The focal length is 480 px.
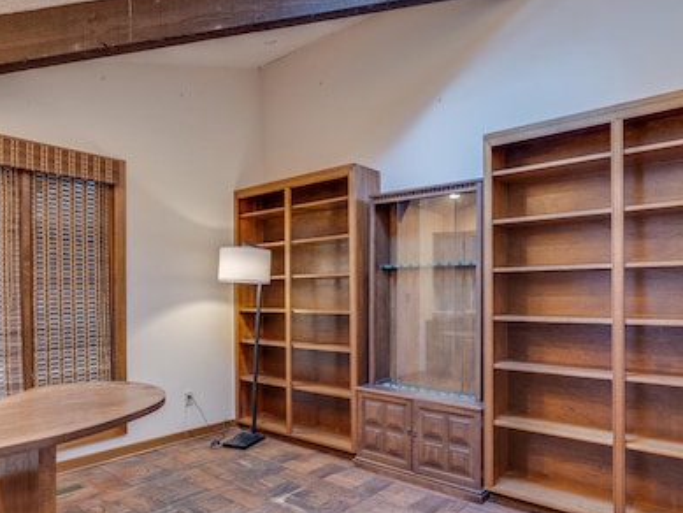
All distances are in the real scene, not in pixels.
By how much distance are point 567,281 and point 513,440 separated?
3.55 feet

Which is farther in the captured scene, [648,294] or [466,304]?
[466,304]

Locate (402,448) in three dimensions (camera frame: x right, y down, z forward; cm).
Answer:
(44, 134, 318)

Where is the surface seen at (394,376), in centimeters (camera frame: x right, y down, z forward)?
(42, 94, 360)

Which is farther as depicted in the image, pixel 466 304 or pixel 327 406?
pixel 327 406

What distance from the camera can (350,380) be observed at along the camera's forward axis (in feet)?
12.7

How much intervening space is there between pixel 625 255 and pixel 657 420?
2.99 feet

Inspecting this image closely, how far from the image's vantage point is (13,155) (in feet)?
11.4

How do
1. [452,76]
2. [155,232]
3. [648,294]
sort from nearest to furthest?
[648,294]
[452,76]
[155,232]

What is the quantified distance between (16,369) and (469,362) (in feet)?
10.3

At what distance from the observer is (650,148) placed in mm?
2334

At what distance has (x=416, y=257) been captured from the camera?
11.6ft

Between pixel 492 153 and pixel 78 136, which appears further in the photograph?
pixel 78 136

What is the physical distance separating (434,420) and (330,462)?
0.97m

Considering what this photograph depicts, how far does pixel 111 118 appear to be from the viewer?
402 cm

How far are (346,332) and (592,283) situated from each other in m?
2.01

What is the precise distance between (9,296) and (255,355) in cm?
177

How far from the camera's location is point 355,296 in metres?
3.56

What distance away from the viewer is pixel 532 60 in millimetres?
3087

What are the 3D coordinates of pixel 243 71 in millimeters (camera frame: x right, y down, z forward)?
(-928, -1773, 4944)

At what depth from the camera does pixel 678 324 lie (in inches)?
85.9

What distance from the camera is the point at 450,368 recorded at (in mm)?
3249

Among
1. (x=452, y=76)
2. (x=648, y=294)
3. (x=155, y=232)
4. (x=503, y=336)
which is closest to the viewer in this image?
(x=648, y=294)
